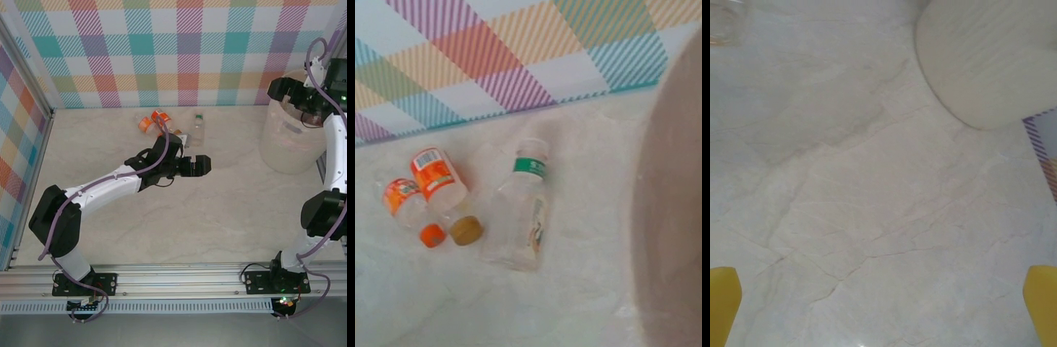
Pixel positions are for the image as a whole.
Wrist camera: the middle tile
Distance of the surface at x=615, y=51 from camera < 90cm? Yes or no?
yes

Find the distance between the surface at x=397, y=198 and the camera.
about 59.6cm

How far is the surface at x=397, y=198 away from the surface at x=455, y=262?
about 12.8cm

